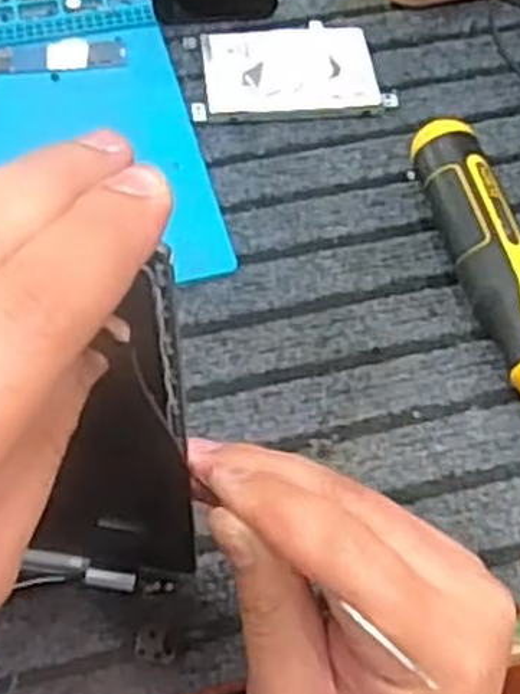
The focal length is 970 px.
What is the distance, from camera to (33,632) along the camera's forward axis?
1.290 feet

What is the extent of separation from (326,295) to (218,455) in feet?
0.597

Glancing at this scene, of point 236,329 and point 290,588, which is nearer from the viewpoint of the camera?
point 290,588

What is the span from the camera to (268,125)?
0.538m

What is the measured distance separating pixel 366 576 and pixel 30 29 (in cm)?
42.7

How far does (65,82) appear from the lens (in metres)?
0.551

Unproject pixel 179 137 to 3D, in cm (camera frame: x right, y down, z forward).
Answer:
(-4.4, -11.6, 53.0)

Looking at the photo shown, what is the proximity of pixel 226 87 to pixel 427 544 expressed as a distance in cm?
32.9

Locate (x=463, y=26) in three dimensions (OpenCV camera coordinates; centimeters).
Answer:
(12.6, -19.9, 59.1)

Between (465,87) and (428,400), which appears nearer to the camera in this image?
(428,400)

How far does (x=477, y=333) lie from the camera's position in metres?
0.470

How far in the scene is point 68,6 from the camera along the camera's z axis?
1.917 ft

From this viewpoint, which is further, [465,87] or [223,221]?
[465,87]

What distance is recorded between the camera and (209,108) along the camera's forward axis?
0.535 metres

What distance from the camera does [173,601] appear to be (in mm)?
389

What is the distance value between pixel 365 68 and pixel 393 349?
0.189 metres

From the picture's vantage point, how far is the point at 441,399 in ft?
1.480

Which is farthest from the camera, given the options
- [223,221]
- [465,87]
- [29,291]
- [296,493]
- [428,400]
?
[465,87]

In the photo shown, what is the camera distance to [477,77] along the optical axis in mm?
570

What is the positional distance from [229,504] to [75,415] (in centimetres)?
8.6

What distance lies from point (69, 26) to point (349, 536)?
40.8 centimetres

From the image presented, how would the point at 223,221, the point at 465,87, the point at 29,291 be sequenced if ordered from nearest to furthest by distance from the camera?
the point at 29,291 < the point at 223,221 < the point at 465,87

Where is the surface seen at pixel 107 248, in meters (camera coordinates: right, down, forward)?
(-0.031, -0.020, 0.194)
